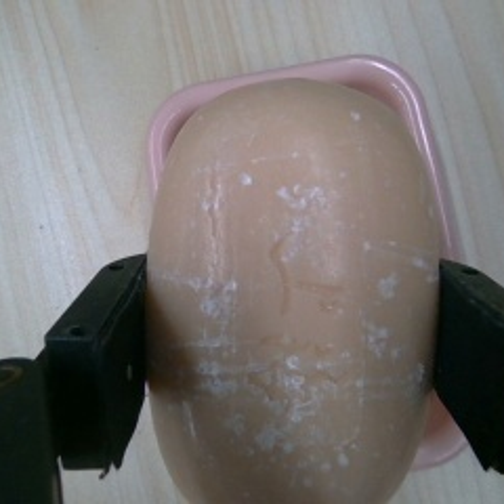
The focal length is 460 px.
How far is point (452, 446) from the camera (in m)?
0.123
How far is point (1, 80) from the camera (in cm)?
17.2
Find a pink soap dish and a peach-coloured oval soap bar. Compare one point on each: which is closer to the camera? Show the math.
Pink soap dish: at (370, 74), depth ≈ 13.2 cm
Peach-coloured oval soap bar: at (295, 244), depth ≈ 7.2 cm
Compare the depths: 7.2 < 13.2
Answer: peach-coloured oval soap bar
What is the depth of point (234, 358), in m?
0.073
